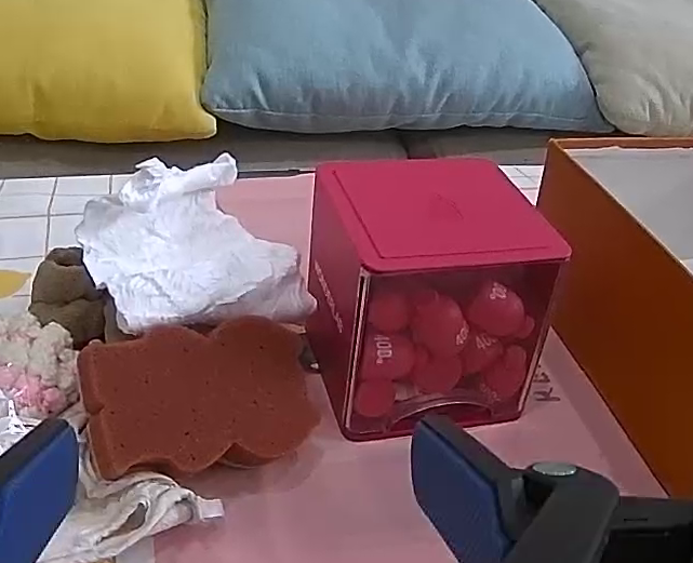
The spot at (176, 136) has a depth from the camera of 29 inches.
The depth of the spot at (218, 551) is 15 inches.
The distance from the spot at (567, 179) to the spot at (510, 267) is 6 inches.
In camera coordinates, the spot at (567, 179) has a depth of 21 inches.
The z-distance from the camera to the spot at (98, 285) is 16 inches.
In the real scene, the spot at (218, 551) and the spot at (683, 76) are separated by 29 inches, point to point.
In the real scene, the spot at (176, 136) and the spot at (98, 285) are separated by 14 inches, point to point.
